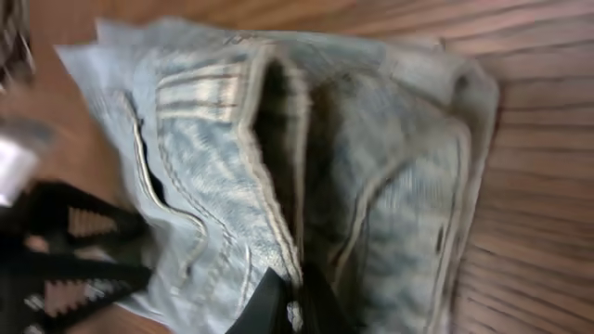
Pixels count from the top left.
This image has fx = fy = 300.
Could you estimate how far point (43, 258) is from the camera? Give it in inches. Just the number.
6.7
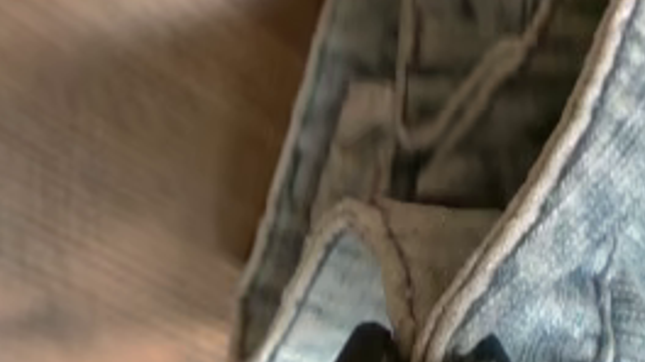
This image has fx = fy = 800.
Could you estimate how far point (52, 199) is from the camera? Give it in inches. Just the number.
7.8
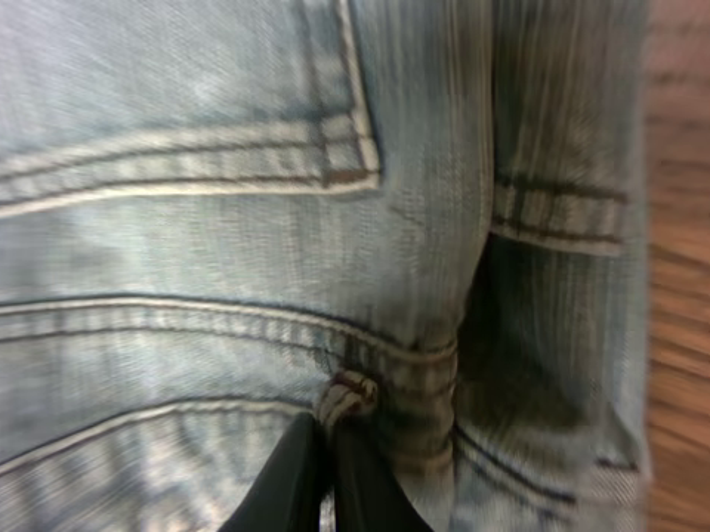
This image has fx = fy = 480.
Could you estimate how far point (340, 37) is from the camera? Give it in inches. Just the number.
4.3
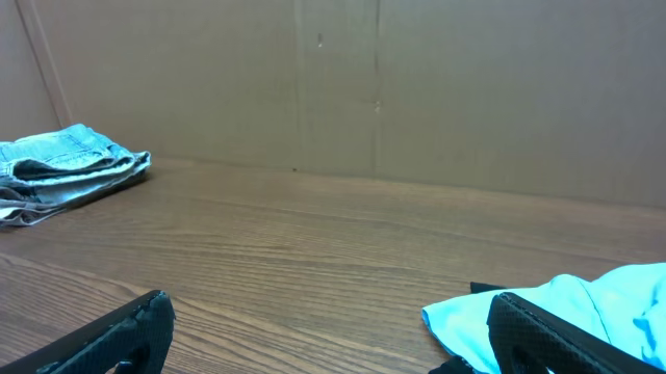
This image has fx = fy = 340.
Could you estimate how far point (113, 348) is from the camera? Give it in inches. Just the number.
2.8
